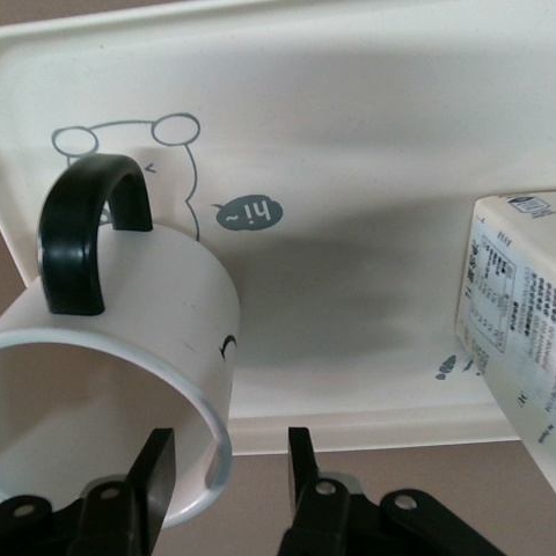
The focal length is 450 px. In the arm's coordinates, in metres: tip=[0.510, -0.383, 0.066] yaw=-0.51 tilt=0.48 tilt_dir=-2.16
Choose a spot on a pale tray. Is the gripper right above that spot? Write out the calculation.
Pale tray: at (349, 139)
Spot straight below the gripper: (243, 332)
Offset right in the picture: about 0.045 m
Offset up in the picture: about 0.094 m
Picture right, in the arm's axes = (cos(yaw), sin(yaw)) = (cos(-0.51), sin(-0.51)) = (0.873, -0.488)
Picture up, in the arm's axes = (-sin(yaw), cos(yaw)) = (0.488, 0.873)
Move = offset right * picture right + offset up * picture up = 0.045 * (0.873, -0.488) + 0.094 * (0.488, 0.873) = (0.085, 0.060) m
Goal = tip + move = (0.510, -0.383) + (0.085, 0.060) = (0.595, -0.323) m
Distance to move = sqrt(0.085^2 + 0.060^2) = 0.104 m
Lined up (within 0.02 m)? 0.104 >= 0.02, so no
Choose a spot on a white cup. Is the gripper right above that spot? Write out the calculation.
White cup: at (117, 346)
Spot straight below the gripper: (243, 332)
Offset right in the picture: about -0.026 m
Offset up in the picture: about 0.062 m (measured parallel to the ground, though from here the point appears below the landing spot)
Picture right, in the arm's axes = (cos(yaw), sin(yaw)) = (cos(-0.51), sin(-0.51)) = (0.873, -0.488)
Picture up, in the arm's axes = (-sin(yaw), cos(yaw)) = (0.488, 0.873)
Move = offset right * picture right + offset up * picture up = -0.026 * (0.873, -0.488) + 0.062 * (0.488, 0.873) = (0.008, 0.067) m
Goal = tip + move = (0.510, -0.383) + (0.008, 0.067) = (0.518, -0.316) m
Distance to move = sqrt(0.008^2 + 0.067^2) = 0.067 m
Lined up (within 0.02 m)? 0.067 >= 0.02, so no
